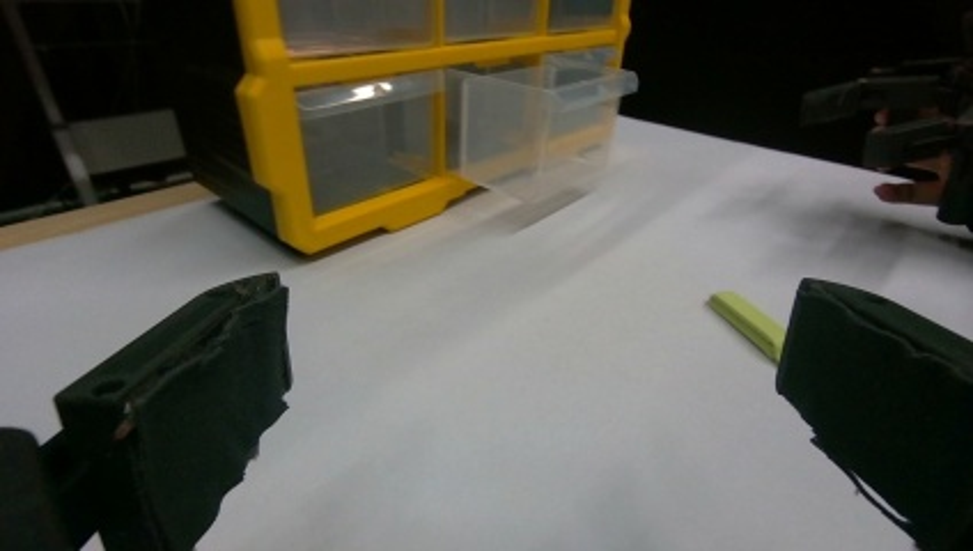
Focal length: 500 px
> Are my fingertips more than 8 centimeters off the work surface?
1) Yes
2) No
1)
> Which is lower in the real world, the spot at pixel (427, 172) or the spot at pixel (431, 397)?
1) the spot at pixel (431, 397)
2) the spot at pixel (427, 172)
1)
